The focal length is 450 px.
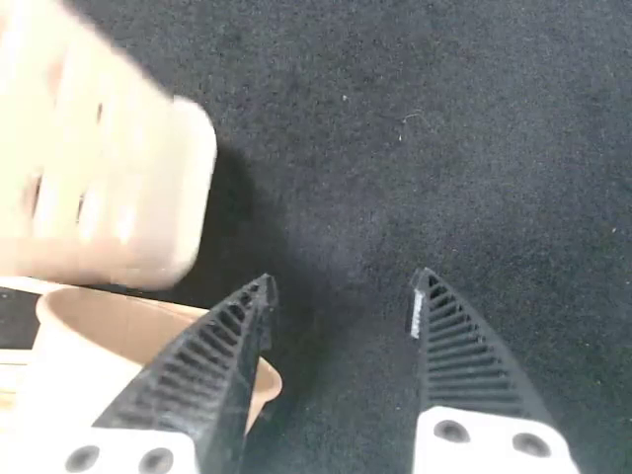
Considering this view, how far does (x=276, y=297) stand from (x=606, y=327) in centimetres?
13.2

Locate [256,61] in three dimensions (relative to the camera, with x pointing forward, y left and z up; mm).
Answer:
(194, 23, 73)

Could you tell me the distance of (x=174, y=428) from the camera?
0.264ft

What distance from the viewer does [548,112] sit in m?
0.186

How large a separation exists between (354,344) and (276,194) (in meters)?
0.068

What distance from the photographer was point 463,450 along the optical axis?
0.073m

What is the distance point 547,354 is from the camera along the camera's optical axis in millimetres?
172

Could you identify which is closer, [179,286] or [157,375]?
[157,375]

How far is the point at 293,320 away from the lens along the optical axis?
0.177 metres

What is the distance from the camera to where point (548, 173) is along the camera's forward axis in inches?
7.17

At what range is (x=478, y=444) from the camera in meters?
0.074

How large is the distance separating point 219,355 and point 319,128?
116mm

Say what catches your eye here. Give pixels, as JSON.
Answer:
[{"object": "cup", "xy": [118, 341]}]

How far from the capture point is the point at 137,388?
0.289 ft

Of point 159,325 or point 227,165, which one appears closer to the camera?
point 159,325

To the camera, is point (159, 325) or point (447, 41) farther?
point (447, 41)

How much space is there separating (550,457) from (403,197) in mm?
122

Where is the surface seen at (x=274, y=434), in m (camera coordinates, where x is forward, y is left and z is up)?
(0.171, 0.014, -0.078)
